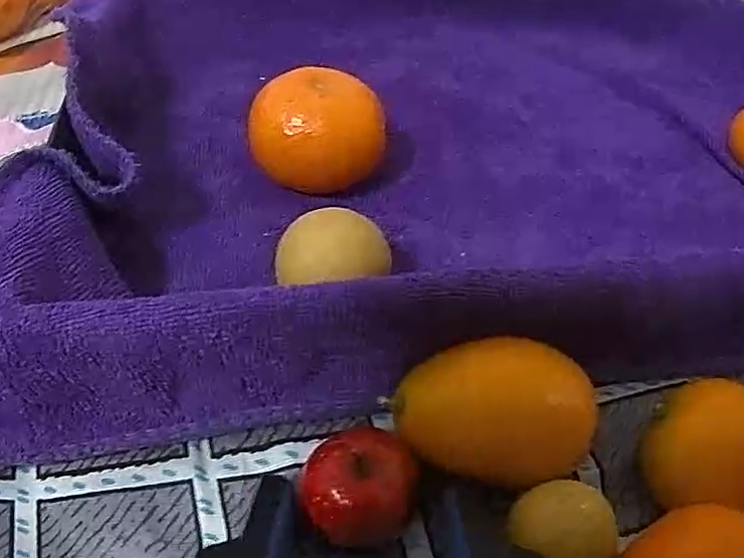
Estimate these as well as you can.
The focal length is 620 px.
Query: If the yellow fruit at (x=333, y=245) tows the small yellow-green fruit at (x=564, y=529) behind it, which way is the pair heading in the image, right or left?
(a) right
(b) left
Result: b
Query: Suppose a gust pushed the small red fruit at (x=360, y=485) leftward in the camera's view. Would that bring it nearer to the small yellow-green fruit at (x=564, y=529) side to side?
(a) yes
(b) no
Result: b
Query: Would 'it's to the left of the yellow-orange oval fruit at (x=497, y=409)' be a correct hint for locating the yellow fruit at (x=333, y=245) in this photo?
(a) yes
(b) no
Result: a
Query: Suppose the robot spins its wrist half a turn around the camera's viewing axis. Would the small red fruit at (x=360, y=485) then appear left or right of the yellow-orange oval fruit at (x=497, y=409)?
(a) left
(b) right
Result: b
